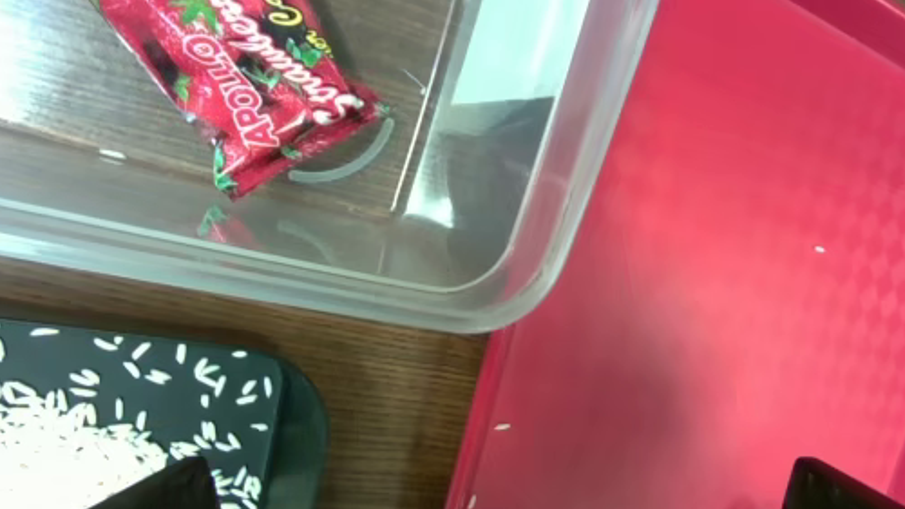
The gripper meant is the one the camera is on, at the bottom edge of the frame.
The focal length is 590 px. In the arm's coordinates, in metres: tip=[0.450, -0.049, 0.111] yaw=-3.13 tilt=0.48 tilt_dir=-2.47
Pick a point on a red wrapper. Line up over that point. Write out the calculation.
Red wrapper: pixel (209, 13)
Going straight down, the gripper lands at: (370, 321)
Offset right in the picture: about -0.044 m
Offset up in the picture: about 0.090 m
Picture right, in the arm's axes = (cos(yaw), sin(yaw)) = (cos(-3.13), sin(-3.13)) = (-1.000, -0.012)
Picture up, in the arm's axes = (-sin(yaw), cos(yaw)) = (0.012, -1.000)
Move = offset right * picture right + offset up * picture up = -0.044 * (-1.000, -0.012) + 0.090 * (0.012, -1.000) = (0.045, -0.089) m
Target = tip + move = (0.450, -0.049) + (0.045, -0.089) = (0.495, -0.138) m
Length of the move = sqrt(0.045^2 + (-0.089)^2) = 0.100 m
Lined up before the move (within 0.02 m)? 0.100 >= 0.02, so no
